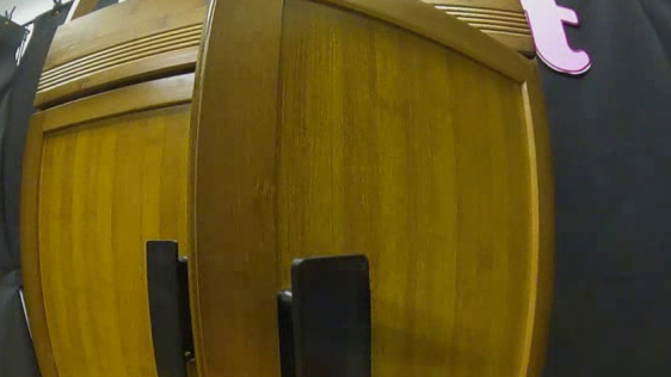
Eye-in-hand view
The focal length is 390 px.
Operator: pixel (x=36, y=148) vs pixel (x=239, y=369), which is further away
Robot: Pixel (x=36, y=148).
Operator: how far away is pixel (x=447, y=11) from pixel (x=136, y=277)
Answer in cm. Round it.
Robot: 43 cm.
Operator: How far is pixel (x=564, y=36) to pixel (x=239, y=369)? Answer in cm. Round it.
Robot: 108 cm.
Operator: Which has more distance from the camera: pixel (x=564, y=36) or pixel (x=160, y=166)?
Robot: Pixel (x=564, y=36).
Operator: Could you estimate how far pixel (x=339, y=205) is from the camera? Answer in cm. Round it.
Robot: 19 cm.
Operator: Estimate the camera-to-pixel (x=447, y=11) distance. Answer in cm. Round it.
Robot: 33 cm.
